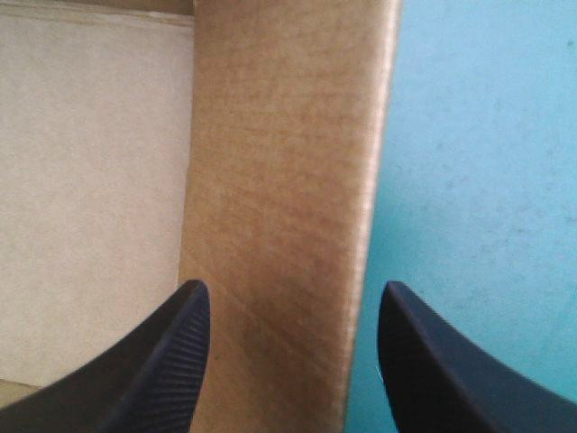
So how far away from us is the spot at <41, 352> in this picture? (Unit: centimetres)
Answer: around 21.5 cm
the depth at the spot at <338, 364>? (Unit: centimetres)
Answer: around 9.0 cm
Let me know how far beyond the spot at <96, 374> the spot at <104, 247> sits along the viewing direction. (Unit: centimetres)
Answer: around 13.1 cm
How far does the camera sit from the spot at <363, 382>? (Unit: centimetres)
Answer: around 20.1 cm
